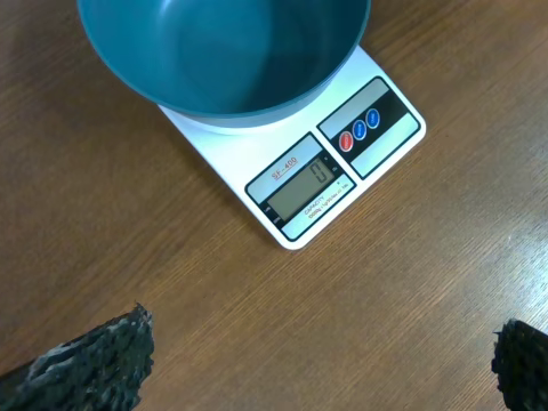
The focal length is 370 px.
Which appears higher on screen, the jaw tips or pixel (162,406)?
The jaw tips

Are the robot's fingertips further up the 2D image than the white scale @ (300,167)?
No

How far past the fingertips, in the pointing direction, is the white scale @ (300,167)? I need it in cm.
Roughly 19.8 cm

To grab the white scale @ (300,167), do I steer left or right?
Left

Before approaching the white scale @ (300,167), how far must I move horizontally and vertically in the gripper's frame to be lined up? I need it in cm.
Left 2.3 cm; down 2.6 cm

